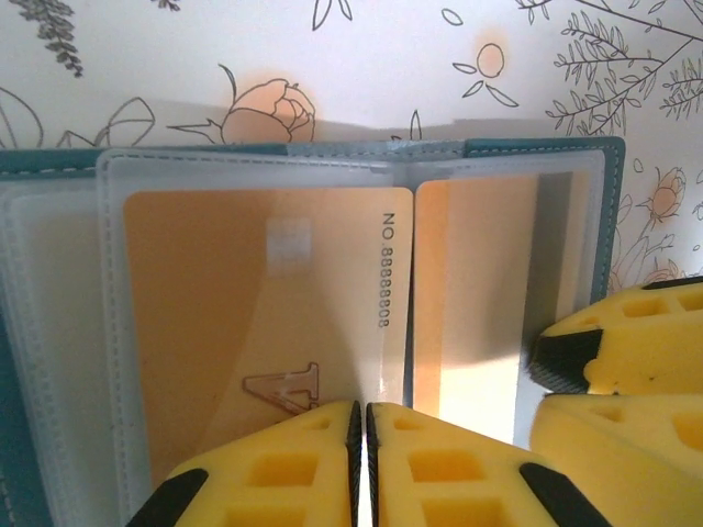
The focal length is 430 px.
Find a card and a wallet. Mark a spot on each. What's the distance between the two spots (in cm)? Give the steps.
Card: pixel (269, 293), depth ≈ 7.9 cm
Wallet: pixel (513, 216), depth ≈ 10.3 cm
Difference in the image plane ≈ 5.7 cm
Depth difference = 10.3 − 7.9 = 2.4 cm
Total distance = √(difference in the image plane² + depth difference²) = √(5.7² + 2.4²) = 6.2 cm
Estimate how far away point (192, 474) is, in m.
0.06
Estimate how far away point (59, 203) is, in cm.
6.7
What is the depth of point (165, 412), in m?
0.08
